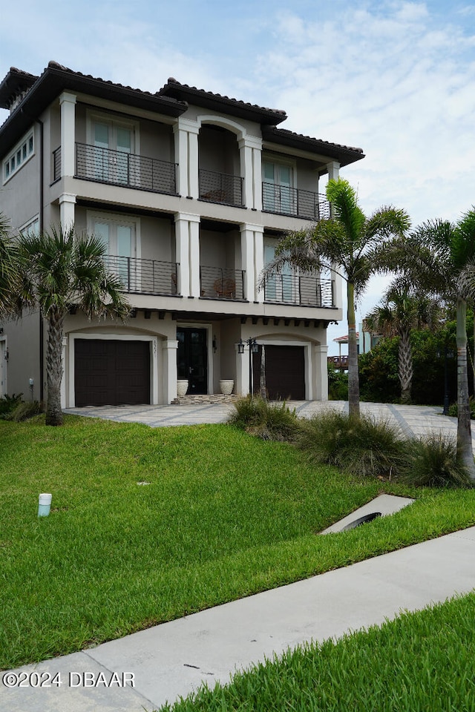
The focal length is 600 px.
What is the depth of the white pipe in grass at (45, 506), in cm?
754.3
